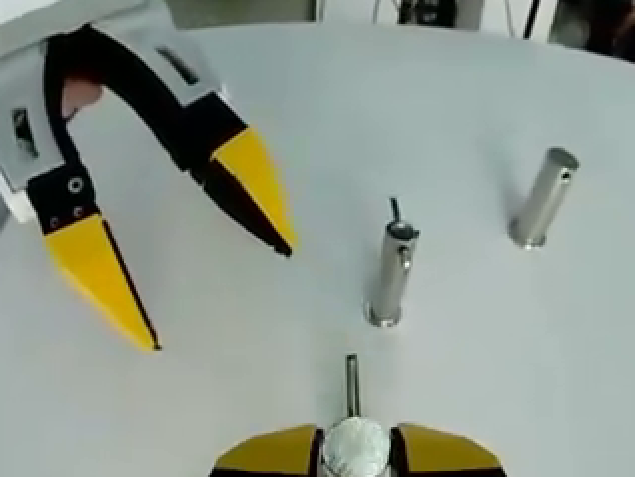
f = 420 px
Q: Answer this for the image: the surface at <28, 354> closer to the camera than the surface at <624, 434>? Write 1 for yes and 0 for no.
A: 0
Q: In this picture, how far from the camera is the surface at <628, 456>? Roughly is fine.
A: 149 millimeters
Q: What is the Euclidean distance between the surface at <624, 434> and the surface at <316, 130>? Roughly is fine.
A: 293 millimeters
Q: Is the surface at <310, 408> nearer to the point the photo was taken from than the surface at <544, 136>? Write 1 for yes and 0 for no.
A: 1
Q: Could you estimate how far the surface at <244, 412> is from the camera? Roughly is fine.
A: 178 millimeters
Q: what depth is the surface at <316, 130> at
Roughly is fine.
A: 321 millimeters
